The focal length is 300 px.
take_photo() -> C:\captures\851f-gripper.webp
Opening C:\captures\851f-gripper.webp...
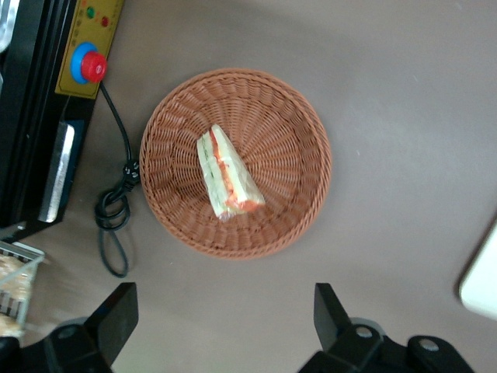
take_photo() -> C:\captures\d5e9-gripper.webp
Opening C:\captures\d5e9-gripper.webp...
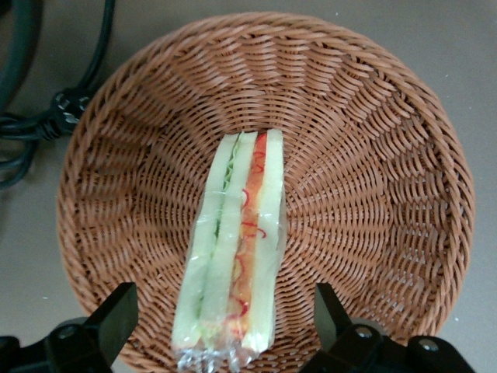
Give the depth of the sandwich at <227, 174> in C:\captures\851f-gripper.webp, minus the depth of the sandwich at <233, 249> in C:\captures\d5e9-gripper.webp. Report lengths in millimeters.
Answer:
246 millimeters.
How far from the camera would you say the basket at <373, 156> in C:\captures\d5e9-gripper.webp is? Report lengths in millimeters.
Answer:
241 millimeters.
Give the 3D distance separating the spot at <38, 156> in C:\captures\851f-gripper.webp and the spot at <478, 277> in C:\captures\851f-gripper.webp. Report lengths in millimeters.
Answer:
725 millimeters.
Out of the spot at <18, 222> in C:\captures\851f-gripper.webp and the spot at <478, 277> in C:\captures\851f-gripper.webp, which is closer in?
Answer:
The spot at <18, 222> in C:\captures\851f-gripper.webp.
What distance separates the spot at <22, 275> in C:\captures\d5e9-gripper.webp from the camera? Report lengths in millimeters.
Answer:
286 millimeters.
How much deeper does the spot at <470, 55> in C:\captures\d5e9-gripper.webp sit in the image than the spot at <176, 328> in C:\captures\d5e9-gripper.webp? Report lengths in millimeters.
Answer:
95 millimeters.
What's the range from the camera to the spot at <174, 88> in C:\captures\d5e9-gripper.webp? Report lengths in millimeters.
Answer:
223 millimeters.
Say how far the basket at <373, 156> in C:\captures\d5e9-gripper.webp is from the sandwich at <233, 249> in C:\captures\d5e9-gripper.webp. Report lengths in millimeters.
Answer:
144 millimeters.
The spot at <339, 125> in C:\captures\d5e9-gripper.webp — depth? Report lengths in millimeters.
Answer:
239 millimeters.
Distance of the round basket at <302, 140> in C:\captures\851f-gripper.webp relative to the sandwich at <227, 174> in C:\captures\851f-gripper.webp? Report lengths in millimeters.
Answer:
142 millimeters.
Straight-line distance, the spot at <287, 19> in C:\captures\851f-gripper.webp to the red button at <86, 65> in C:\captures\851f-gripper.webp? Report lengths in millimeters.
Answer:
303 millimeters.
